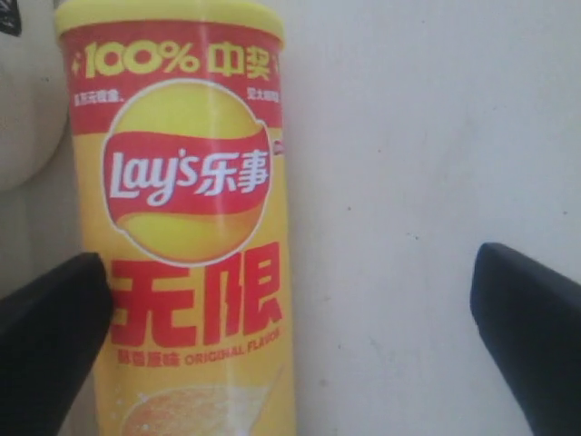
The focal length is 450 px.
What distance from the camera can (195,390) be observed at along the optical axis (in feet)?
0.405

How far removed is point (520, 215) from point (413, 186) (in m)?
0.040

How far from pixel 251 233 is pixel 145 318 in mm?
36

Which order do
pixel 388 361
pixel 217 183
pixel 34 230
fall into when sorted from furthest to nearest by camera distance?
pixel 34 230
pixel 388 361
pixel 217 183

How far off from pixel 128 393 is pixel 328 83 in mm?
128

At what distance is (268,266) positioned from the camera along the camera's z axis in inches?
5.16

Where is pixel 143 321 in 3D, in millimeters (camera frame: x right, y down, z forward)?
(-39, 33, 120)

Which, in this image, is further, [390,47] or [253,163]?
[390,47]

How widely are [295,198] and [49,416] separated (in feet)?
0.388

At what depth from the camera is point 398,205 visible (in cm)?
17.4

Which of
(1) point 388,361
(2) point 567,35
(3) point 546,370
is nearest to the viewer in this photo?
(3) point 546,370

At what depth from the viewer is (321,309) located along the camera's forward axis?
0.187 meters

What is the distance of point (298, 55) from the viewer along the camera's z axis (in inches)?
7.15

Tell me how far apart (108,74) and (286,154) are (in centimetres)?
8.5

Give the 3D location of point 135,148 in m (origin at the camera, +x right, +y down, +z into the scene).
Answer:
(-0.039, -0.013, 0.115)

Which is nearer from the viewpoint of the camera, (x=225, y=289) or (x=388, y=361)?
(x=225, y=289)

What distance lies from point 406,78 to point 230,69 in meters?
0.078

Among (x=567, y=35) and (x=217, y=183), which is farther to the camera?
(x=567, y=35)

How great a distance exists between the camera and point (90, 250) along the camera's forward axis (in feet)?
0.409

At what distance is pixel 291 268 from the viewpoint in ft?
0.618

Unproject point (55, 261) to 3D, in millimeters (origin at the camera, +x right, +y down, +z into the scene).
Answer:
(-116, 32, 225)

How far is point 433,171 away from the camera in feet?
0.555

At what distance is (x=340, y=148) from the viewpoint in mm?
178
